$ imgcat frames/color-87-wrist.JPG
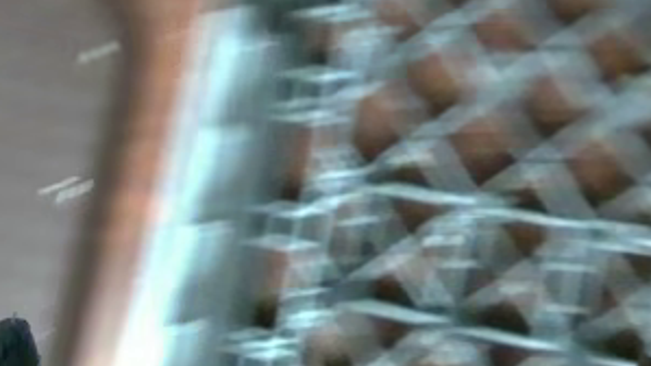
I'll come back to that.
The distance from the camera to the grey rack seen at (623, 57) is 32.5 centimeters.
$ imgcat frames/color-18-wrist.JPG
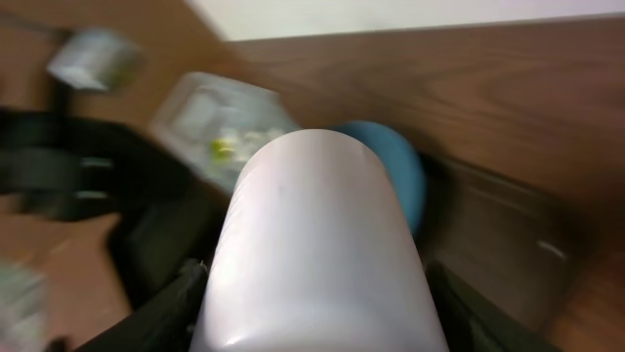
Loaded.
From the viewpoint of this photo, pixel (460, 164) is 31.0 centimeters away.
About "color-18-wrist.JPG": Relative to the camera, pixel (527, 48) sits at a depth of 34.4 centimeters.
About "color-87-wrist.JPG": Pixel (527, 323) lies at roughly 32.6 centimeters from the camera.
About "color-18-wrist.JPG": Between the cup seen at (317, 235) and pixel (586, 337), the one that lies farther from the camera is pixel (586, 337).
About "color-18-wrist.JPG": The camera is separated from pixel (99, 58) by 21.4 centimeters.
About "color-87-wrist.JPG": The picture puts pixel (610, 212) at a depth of 32.2 centimeters.
